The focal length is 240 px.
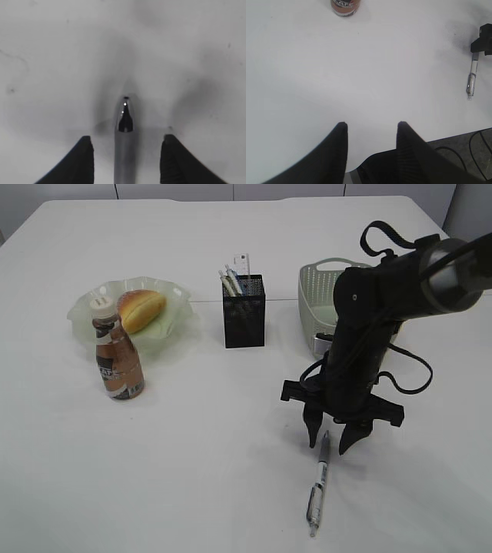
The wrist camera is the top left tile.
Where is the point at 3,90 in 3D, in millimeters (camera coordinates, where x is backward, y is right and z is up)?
(-122, -59, 1)

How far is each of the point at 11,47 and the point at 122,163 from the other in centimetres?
7.7

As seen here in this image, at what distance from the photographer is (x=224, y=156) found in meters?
0.129

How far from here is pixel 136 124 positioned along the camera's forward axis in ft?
0.401

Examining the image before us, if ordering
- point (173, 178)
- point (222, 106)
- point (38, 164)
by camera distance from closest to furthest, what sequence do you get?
1. point (173, 178)
2. point (222, 106)
3. point (38, 164)

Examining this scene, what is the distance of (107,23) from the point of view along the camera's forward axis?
104mm

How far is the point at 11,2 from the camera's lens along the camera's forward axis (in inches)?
4.07

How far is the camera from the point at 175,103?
0.117 metres

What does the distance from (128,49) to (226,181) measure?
0.093 meters

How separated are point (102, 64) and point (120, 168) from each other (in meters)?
0.054

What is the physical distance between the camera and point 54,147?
0.444 feet

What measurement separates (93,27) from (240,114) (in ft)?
0.265

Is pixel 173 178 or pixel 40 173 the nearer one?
pixel 173 178

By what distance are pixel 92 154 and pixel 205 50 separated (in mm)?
68

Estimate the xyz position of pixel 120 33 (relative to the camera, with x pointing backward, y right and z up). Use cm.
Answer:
(-10.5, -0.1, 2.5)

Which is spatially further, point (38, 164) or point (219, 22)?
point (38, 164)

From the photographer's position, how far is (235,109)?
0.380 ft

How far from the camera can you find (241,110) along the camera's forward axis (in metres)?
0.116

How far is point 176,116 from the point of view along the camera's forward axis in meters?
0.120

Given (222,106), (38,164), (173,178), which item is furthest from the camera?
(38,164)

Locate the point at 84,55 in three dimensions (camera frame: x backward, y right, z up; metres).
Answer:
(-0.111, -0.018, 0.017)

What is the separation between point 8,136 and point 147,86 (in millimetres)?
82

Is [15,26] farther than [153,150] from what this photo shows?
No
